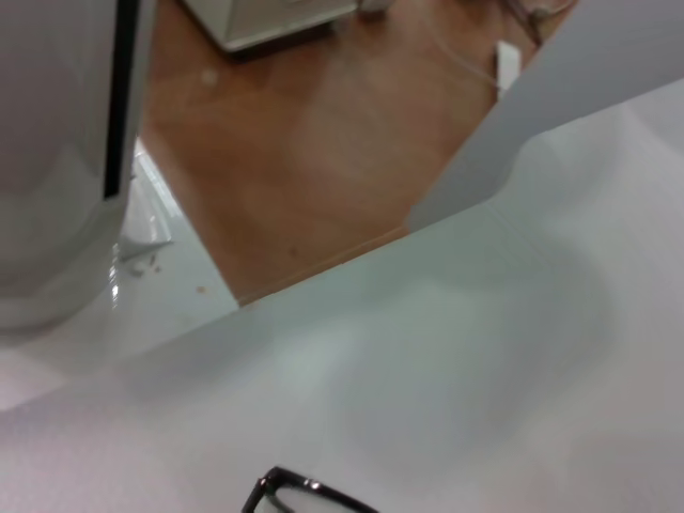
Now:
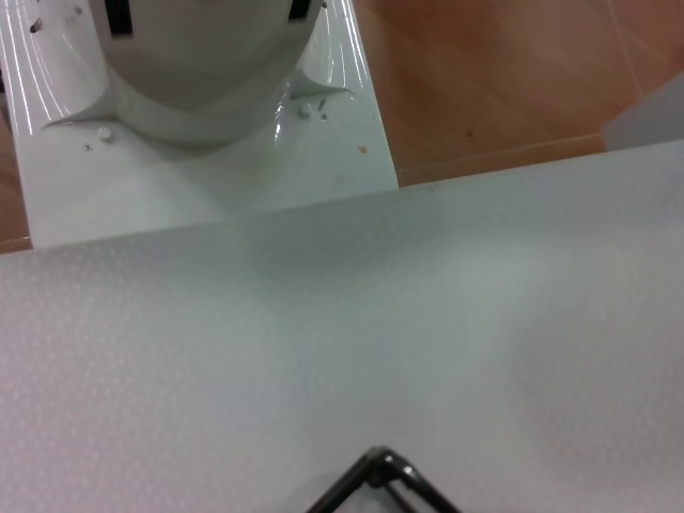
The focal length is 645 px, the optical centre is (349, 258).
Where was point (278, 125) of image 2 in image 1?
[115, 287]
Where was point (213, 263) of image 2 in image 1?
[92, 394]
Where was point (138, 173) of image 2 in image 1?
out of view
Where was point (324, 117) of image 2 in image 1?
[157, 270]
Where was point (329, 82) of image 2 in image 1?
[154, 239]
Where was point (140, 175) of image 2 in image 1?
out of view
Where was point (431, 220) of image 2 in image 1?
[249, 320]
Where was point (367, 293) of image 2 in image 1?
[215, 384]
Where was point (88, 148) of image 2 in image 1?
out of view
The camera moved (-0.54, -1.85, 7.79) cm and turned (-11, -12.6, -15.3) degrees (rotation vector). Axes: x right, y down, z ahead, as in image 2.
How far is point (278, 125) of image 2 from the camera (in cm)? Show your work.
Same point in image 1: (115, 287)
Lens distortion: small
Corrected for the turn = (115, 287) rotated by (11, 12.6, 15.3) degrees = (279, 123)
Disparity in y = 123 - 125 = -2 px, too small to triangulate
Depth ≈ 65.4 cm
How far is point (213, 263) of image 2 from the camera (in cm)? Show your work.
Same point in image 1: (92, 394)
Lens distortion: small
Corrected for the turn = (92, 394) rotated by (11, 12.6, 15.3) degrees = (238, 216)
Disparity in y = 216 - 263 = -47 px
Pixels from centre = 216 - 258 = -42 px
Depth = (focal length · move down - pixels from centre · move ahead) / disparity = (645 · (-1.85) - (-42) · 7.79) / (-47) = (-1193.25 - (-327.18)) / (-47) = -866.07 / (-47) = 18.4 cm
